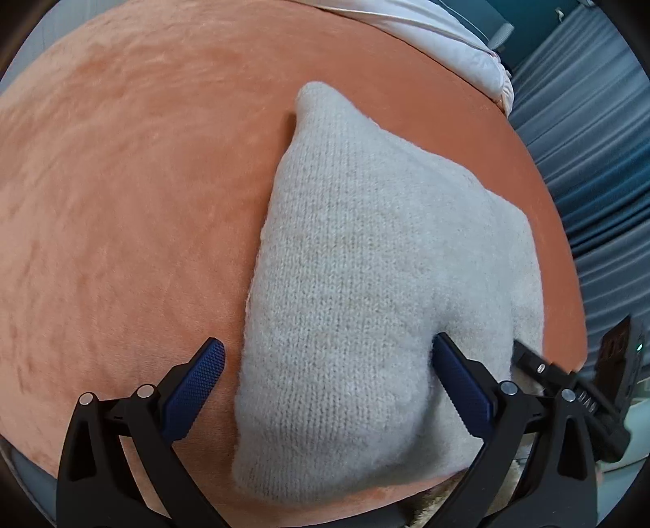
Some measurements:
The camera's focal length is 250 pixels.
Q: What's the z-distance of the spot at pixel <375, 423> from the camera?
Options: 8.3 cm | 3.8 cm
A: 8.3 cm
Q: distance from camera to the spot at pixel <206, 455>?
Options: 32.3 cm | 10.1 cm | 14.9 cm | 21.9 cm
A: 10.1 cm
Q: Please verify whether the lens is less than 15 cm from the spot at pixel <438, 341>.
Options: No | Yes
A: Yes
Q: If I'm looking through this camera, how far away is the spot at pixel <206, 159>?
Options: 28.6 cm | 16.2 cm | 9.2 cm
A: 16.2 cm
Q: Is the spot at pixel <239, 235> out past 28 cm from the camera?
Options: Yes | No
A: No
